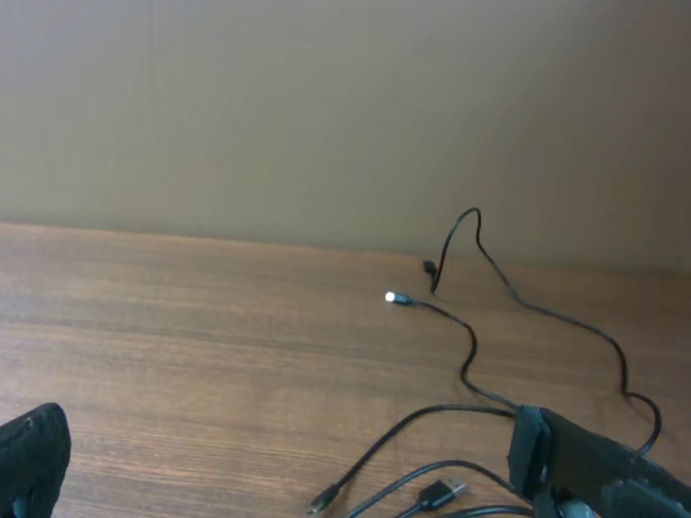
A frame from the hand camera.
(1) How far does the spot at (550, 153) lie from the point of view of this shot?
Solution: around 59.6cm
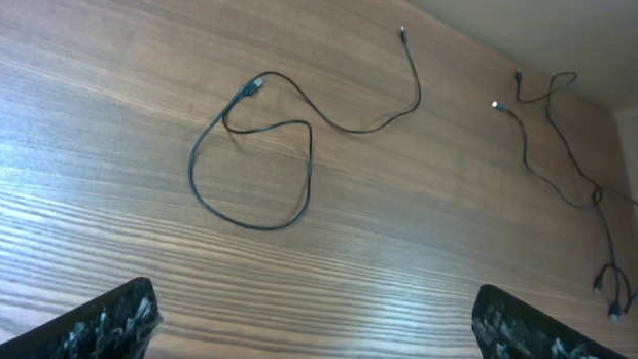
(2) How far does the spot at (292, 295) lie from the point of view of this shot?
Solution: around 40.6cm
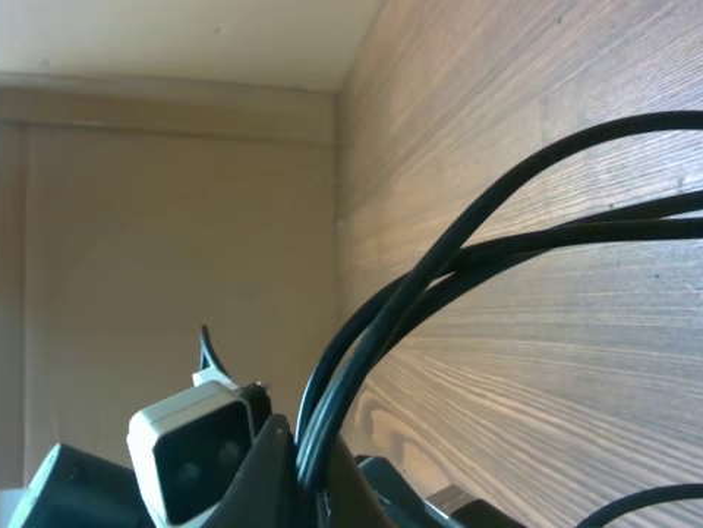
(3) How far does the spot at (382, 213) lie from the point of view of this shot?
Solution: around 70.3cm
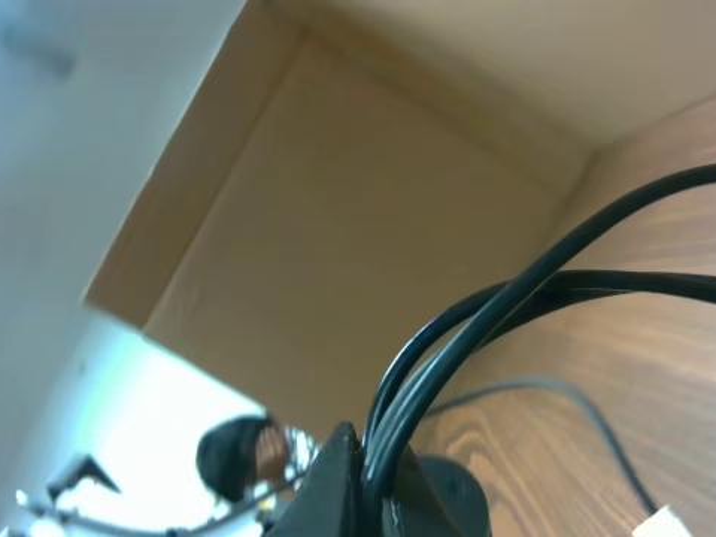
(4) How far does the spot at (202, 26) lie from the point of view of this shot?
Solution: around 224.1cm
